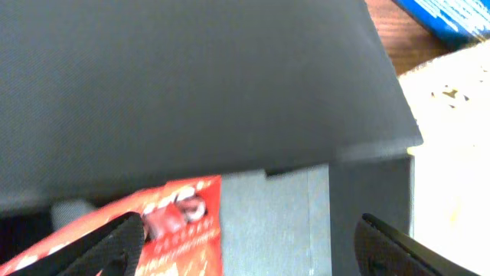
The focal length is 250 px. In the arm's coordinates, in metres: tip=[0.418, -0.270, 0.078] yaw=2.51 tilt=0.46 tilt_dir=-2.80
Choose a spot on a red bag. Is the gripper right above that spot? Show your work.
Red bag: at (178, 207)
Where the gripper would land: (218, 185)
Gap right in the image ≈ -0.024 m
Gap up in the image ≈ -0.009 m
Image right, in the arm's axes = (cos(yaw), sin(yaw)) = (cos(2.51), sin(2.51)) = (-0.807, 0.590)
Image up, in the arm's axes = (-sin(yaw), cos(yaw)) = (-0.590, -0.807)
Move = gap right · image right + gap up · image up = -0.024 · (-0.807, 0.590) + (-0.009) · (-0.590, -0.807) = (0.025, -0.007) m
Goal = tip + move = (0.418, -0.270) + (0.025, -0.007) = (0.443, -0.277) m
Distance to move = √(0.025² + (-0.007)²) = 0.026 m
Lined up (within 0.02 m)? 0.026 ≥ 0.02, so no
